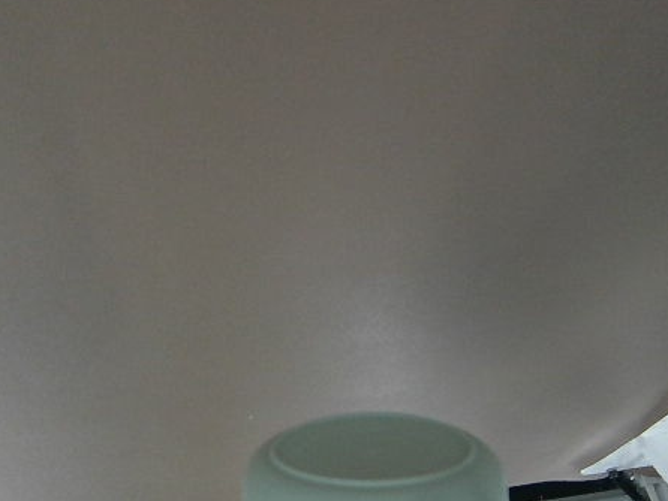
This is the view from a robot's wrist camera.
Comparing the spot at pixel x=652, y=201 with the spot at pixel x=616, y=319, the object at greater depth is the spot at pixel x=616, y=319.
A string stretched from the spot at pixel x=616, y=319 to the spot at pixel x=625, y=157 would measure 0.149m.
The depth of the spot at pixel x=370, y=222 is 0.272m.
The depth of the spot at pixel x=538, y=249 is 0.314m.
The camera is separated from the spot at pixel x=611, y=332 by 0.405m.
